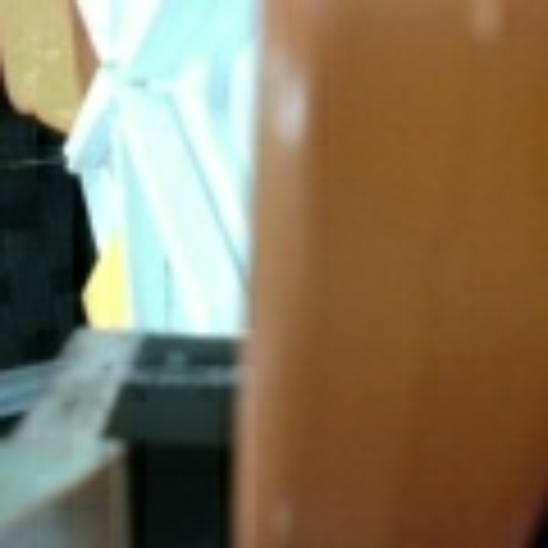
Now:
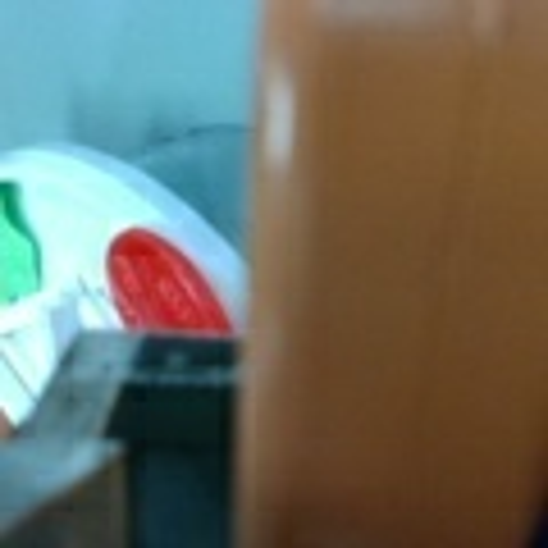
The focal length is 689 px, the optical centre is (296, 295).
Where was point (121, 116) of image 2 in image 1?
out of view
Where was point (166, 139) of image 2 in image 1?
out of view
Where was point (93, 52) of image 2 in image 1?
out of view
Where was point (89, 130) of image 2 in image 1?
out of view
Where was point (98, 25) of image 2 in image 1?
out of view
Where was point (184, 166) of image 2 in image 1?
out of view
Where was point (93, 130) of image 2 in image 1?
out of view
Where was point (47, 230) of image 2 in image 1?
out of view
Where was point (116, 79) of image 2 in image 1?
out of view
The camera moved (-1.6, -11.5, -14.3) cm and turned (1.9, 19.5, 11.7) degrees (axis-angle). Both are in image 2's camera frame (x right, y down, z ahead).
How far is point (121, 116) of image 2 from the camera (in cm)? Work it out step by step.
Same point in image 1: out of view, so can't triangulate
Depth ≈ 35.1 cm
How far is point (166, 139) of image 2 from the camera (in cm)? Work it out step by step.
Same point in image 1: out of view, so can't triangulate
Depth ≈ 32.5 cm
